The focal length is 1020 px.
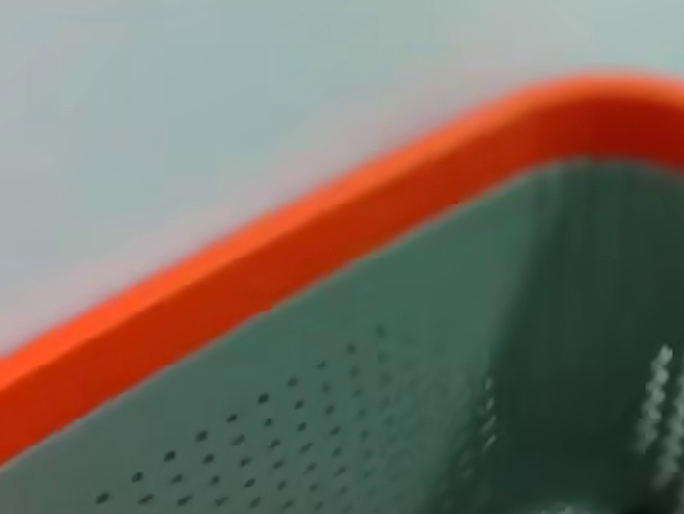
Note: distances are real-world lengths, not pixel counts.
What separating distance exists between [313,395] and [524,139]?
9.9 cm

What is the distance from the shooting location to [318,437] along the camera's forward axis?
0.317m

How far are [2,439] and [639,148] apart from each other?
0.194 meters

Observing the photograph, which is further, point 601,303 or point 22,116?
point 601,303

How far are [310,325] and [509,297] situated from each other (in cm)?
8.0

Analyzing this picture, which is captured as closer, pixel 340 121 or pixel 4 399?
pixel 4 399

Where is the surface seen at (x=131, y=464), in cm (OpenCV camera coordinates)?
(-5.6, 5.5, 27.3)

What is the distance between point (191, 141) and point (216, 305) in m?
0.043

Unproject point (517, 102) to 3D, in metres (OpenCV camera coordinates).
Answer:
(0.051, -0.045, 0.297)

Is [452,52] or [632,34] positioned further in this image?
[632,34]

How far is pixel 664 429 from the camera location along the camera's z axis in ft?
1.183

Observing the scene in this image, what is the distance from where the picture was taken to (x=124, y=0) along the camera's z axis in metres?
0.222

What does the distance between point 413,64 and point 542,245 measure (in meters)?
0.078

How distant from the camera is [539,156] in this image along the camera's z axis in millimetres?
307

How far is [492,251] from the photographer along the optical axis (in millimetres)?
319

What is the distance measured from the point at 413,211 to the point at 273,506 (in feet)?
0.345

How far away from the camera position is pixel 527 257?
32.8 cm

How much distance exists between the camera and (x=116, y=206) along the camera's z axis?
248mm

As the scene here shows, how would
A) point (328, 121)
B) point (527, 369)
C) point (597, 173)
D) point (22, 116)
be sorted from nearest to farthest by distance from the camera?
point (22, 116) < point (328, 121) < point (597, 173) < point (527, 369)

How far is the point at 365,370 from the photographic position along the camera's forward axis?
314mm

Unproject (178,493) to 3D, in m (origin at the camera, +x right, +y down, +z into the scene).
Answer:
(-0.046, 0.066, 0.290)

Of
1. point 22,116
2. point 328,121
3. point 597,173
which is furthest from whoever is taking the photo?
point 597,173

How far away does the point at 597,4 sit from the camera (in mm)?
327
